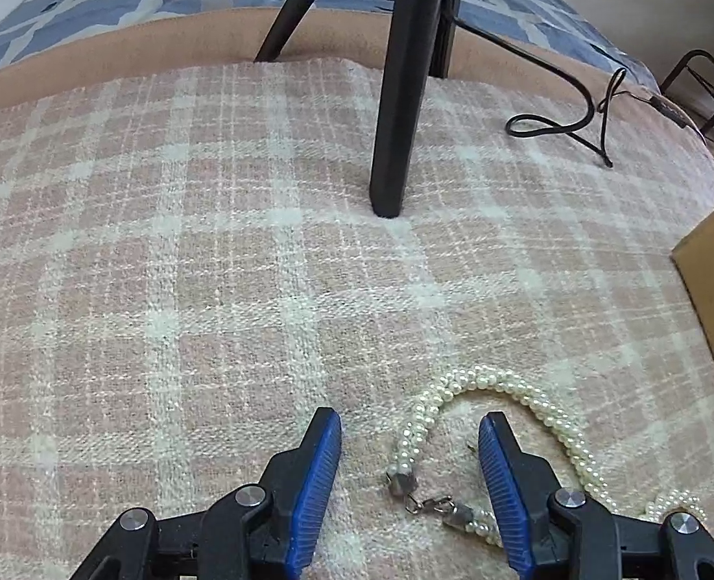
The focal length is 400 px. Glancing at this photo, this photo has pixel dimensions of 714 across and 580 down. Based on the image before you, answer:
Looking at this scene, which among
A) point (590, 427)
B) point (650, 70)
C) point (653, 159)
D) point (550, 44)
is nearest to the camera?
point (590, 427)

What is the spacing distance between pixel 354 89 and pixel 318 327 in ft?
0.468

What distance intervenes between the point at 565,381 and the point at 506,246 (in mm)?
63

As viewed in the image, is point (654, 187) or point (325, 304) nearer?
point (325, 304)

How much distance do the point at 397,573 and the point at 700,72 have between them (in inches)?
87.65

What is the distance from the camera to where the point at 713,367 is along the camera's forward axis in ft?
0.517

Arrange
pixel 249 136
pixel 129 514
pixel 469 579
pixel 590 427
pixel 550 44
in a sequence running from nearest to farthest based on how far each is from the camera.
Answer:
1. pixel 129 514
2. pixel 469 579
3. pixel 590 427
4. pixel 249 136
5. pixel 550 44

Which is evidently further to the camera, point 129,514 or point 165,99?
point 165,99

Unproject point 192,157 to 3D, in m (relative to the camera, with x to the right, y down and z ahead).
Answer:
(-0.074, -0.059, 0.160)

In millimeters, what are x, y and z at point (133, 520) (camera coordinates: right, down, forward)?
(-51, 48, 66)

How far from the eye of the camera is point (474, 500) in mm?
110

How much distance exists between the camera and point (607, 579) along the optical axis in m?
0.044

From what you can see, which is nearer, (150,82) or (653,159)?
(150,82)

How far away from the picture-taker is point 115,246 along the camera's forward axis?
0.133m

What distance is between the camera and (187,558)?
0.064 m

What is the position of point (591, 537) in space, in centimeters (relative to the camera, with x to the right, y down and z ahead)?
(4.3, 4.6, 5.5)

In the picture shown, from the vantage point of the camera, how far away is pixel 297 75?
201mm

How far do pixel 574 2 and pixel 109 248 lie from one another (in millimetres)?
1806

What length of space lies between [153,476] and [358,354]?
7.8 cm

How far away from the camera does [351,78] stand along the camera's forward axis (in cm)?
20.6

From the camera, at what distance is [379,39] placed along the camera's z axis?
24.2cm

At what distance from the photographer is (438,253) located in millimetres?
158

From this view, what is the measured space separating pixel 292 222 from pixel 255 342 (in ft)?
0.167
